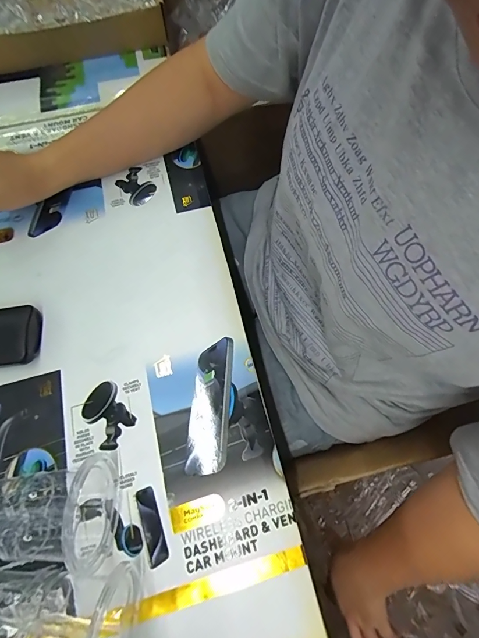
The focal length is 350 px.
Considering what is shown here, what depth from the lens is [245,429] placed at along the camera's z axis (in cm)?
32.3

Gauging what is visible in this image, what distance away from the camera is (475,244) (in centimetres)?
19.3

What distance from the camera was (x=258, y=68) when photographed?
316 mm

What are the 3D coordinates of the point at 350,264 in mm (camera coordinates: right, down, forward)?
(84, -44, 262)

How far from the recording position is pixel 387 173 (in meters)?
0.218

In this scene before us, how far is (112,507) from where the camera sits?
308 mm

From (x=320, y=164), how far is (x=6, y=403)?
346 millimetres

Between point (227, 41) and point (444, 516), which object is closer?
point (227, 41)

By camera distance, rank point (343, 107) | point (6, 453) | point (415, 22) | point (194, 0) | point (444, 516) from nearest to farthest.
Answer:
point (415, 22)
point (343, 107)
point (6, 453)
point (444, 516)
point (194, 0)

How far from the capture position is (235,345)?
1.124 feet

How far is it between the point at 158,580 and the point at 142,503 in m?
0.051

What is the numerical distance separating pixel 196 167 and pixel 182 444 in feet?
0.983

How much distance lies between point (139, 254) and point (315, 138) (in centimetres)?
21.2

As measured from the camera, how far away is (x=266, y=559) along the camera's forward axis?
0.988ft

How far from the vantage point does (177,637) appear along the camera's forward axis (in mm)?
290

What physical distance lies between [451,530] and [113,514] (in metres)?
0.299

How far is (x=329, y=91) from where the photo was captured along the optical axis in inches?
9.76

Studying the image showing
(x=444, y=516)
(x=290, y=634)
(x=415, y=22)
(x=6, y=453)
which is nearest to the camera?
(x=415, y=22)

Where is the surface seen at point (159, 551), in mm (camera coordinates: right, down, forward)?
(-62, 175, 304)

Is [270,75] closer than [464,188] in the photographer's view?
No

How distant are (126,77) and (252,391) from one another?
1.464 ft

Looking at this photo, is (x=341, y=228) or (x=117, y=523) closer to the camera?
(x=341, y=228)

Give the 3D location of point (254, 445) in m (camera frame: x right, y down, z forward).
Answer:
(0.013, 0.103, 0.320)
